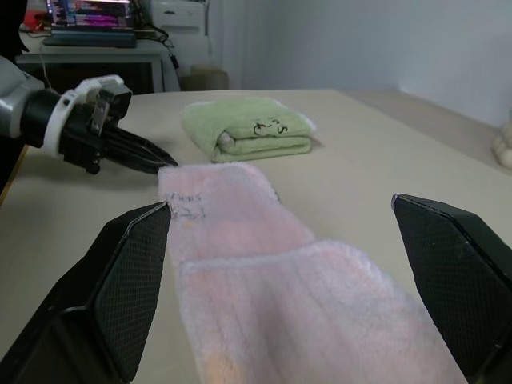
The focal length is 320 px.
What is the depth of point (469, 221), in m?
0.073
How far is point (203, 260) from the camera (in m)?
0.237
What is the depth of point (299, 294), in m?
0.207
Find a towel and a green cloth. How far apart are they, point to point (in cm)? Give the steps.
Towel: at (308, 315), depth ~ 19.4 cm
Green cloth: at (251, 128), depth ~ 39.4 cm
Offset in the image plane ~ 15.9 cm
Depth offset = 39.4 - 19.4 = 20.0 cm
Straight-line distance = sqrt(offset in the image plane**2 + depth offset**2) = sqrt(15.9**2 + 20.0**2) = 25.6 cm
